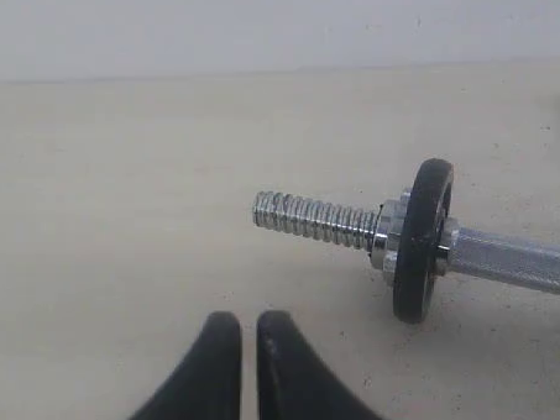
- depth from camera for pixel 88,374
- 31.6 cm
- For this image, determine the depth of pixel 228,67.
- 62.9 cm
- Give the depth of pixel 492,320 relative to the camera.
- 33.5 cm
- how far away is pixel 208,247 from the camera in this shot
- 39.6 cm
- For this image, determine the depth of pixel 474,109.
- 53.6 cm
